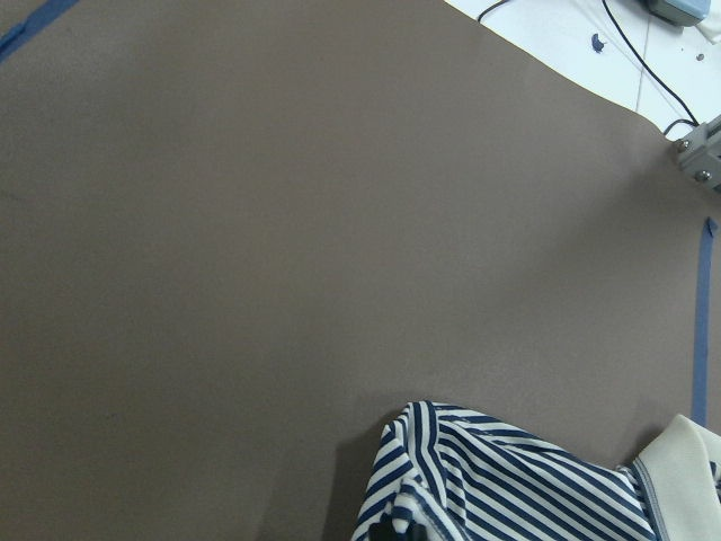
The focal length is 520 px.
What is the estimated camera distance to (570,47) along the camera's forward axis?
600 millimetres

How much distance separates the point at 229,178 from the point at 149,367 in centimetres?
9.7

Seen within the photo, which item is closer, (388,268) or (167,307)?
(167,307)

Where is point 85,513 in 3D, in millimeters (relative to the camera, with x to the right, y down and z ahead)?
(-94, 82, 178)

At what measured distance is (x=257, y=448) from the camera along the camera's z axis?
205 millimetres

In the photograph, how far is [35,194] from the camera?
0.715 ft

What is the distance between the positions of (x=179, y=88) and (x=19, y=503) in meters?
0.194

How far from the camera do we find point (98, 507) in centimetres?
18.0

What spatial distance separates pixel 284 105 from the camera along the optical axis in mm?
282

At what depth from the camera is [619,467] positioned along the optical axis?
0.838 feet

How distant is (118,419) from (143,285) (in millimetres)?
54

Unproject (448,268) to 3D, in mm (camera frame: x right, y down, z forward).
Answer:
(46, -2, 273)

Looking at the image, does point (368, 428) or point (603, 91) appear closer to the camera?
point (368, 428)

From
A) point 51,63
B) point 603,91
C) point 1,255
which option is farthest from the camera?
point 603,91

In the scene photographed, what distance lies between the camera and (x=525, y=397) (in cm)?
25.6

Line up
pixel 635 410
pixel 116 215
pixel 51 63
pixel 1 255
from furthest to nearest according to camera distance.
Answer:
pixel 635 410
pixel 51 63
pixel 116 215
pixel 1 255

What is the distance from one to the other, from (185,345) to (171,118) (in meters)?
0.115

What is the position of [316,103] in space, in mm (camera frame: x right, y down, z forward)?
(-25, -94, 290)

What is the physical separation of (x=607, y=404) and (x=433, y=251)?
0.120 m

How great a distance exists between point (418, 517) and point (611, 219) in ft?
0.780

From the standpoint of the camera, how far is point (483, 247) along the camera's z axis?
287 millimetres

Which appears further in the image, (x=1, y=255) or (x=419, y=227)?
(x=419, y=227)

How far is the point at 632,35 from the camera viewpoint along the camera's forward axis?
659mm
